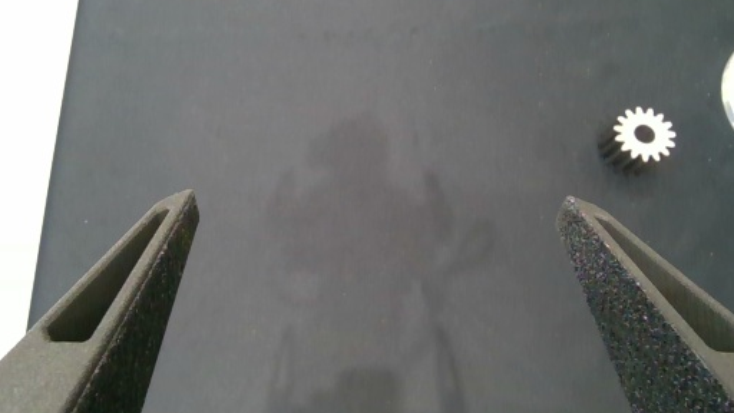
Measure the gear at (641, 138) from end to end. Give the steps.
Physical size ≈ 4.8 cm
Endpoints: (619, 169), (660, 113)
Size in pixels = √((660 - 619)² + (169 - 113)²) = 69 px
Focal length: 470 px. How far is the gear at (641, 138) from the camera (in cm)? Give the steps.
Depth = focal length × physical size / size in pixels = 470 × 4.8 / 69 = 32.7 cm
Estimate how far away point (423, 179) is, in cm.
35.7
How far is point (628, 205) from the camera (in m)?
0.344
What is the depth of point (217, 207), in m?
0.358
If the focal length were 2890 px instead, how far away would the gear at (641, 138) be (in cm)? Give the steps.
Depth = focal length × physical size / size in pixels = 2890 × 4.8 / 69 = 201.0 cm
